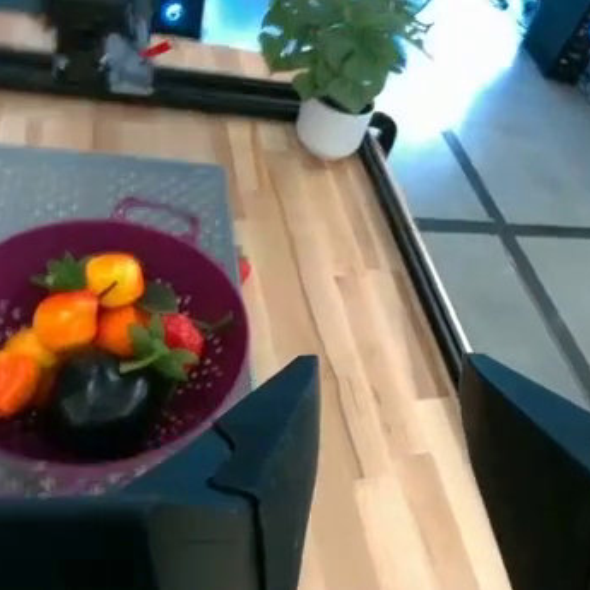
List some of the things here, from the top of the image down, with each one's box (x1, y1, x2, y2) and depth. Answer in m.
orange pepper: [86, 253, 144, 308]; 0.296 m
orange pepper: [32, 291, 99, 354]; 0.284 m
orange pepper: [96, 306, 149, 357]; 0.295 m
red strawberry: [161, 313, 205, 359]; 0.286 m
orange pepper: [3, 328, 58, 407]; 0.287 m
orange fruit: [3, 328, 58, 369]; 0.287 m
black bell pepper: [44, 351, 171, 460]; 0.262 m

